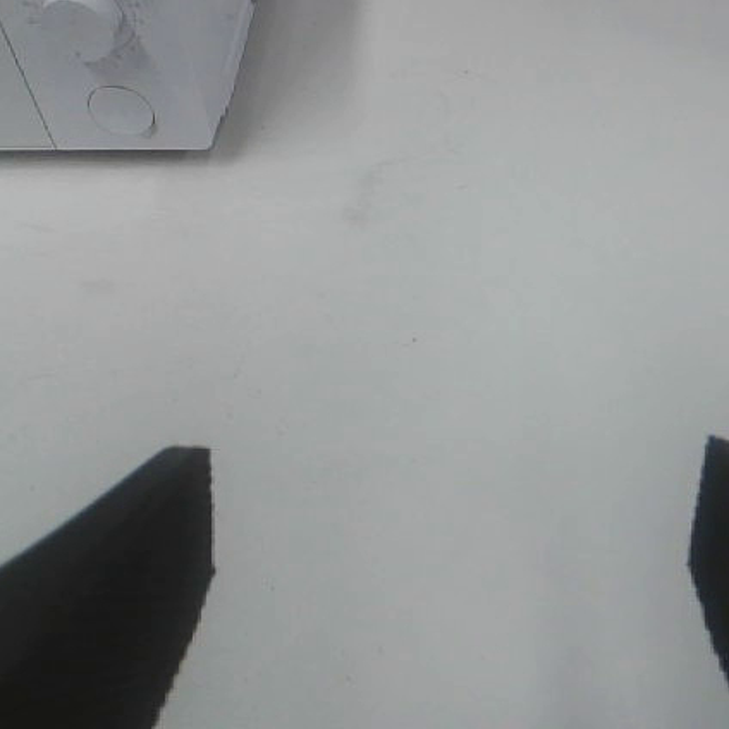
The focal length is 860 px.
Measure how far the microwave @ <95, 7> is from the gripper's fingertips.
1: 81.9 cm
2: 39.3 cm
2

